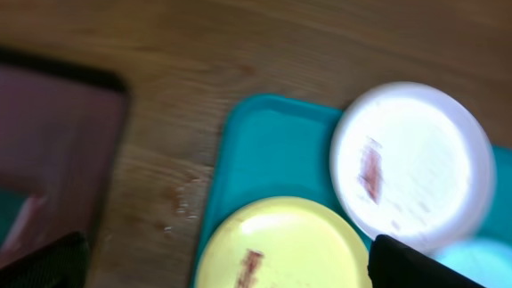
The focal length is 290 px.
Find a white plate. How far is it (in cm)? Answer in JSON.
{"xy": [410, 162], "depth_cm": 33.5}
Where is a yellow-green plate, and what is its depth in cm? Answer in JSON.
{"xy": [286, 250], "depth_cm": 31.2}
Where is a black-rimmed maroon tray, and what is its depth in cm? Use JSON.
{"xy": [41, 136], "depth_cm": 31.1}
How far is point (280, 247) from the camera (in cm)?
31.2
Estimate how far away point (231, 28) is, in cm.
36.2
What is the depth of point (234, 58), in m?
0.35
